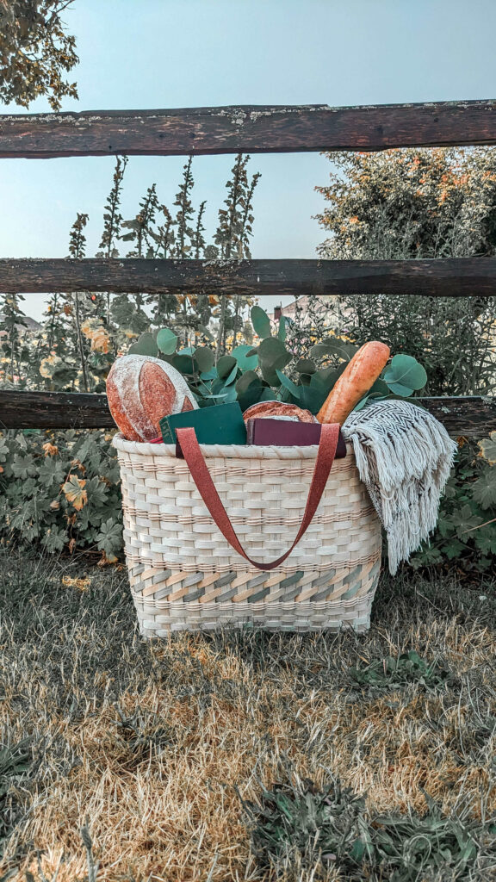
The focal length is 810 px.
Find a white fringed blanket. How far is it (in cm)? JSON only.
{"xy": [400, 468], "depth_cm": 128.9}
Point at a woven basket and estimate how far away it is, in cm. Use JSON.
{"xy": [263, 529], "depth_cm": 133.7}
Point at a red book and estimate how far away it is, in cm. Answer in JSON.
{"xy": [288, 434], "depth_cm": 132.4}
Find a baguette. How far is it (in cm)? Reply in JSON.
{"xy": [354, 381], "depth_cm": 138.8}
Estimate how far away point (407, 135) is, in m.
1.672
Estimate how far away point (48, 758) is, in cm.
108.0
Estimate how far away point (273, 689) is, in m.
1.230
